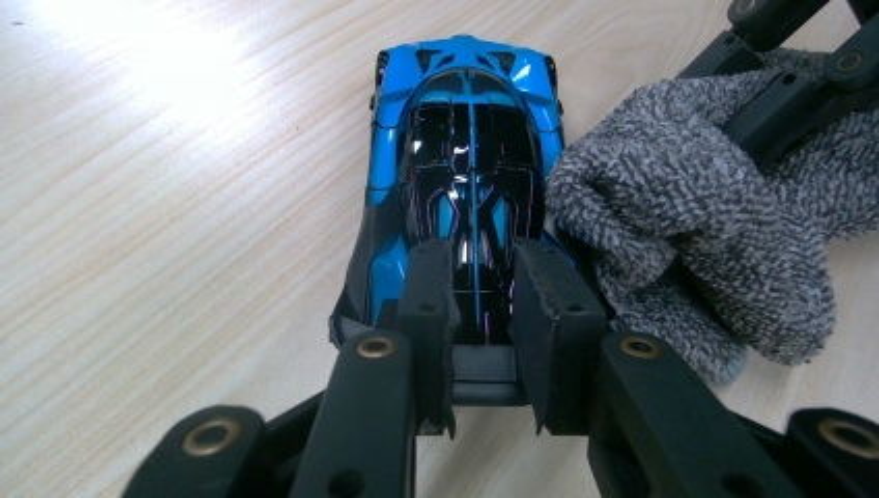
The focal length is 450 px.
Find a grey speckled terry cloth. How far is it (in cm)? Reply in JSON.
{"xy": [705, 231], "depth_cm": 10.4}
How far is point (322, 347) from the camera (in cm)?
13.2
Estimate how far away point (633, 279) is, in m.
0.12
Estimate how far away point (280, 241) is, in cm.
15.0
